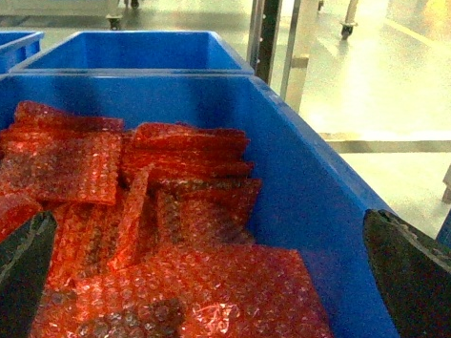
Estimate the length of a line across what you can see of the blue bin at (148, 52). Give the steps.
Real size: about 34.1 cm
Edge pixels: (43, 51), (237, 53)
Apparent size = sqrt((237 - 43)^2 + (53 - 51)^2) = 194 px
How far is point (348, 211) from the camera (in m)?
0.225
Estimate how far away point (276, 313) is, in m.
0.217
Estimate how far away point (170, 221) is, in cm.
36.0
